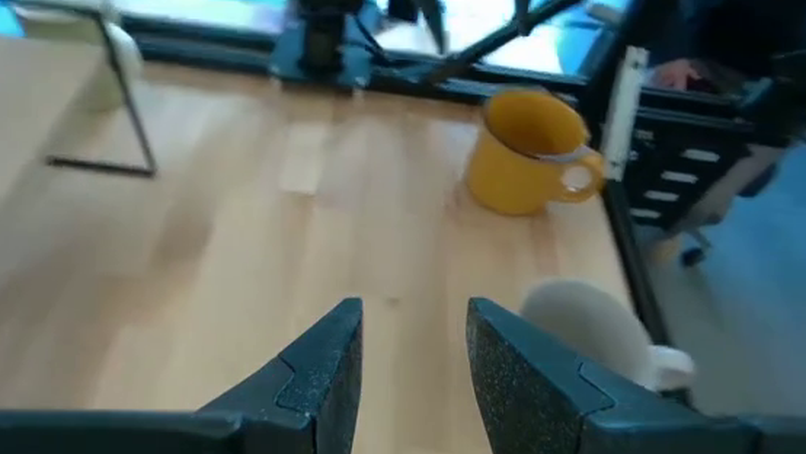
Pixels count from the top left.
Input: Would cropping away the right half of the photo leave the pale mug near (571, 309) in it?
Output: no
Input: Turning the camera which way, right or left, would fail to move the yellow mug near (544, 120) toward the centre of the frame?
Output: left
